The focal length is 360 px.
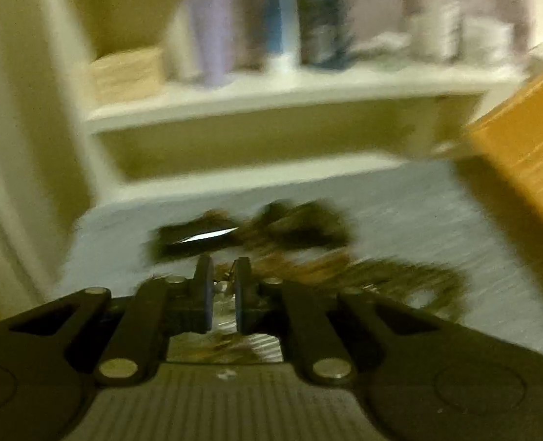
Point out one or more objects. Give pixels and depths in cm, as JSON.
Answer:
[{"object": "cream shelf", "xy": [283, 91], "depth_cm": 29.4}]

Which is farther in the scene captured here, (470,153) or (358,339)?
(470,153)

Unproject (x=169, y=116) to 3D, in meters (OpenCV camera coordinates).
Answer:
(-0.084, -0.086, 0.284)

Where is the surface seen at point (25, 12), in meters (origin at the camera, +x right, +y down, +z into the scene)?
(-0.257, -0.215, 0.272)

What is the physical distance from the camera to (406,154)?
0.400 meters

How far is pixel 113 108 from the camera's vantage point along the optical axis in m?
0.284

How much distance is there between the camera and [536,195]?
24.5 centimetres

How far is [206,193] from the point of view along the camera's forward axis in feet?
1.118

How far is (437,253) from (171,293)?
233mm

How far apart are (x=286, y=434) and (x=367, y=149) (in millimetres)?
393

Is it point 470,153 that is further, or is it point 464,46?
point 470,153

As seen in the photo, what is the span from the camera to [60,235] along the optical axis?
18.19 inches

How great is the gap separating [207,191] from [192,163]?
74mm

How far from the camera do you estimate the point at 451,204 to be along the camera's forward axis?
313mm

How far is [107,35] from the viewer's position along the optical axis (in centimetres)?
30.3

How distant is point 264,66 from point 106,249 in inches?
9.15

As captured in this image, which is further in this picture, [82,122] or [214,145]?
[214,145]

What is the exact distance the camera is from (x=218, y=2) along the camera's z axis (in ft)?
0.846
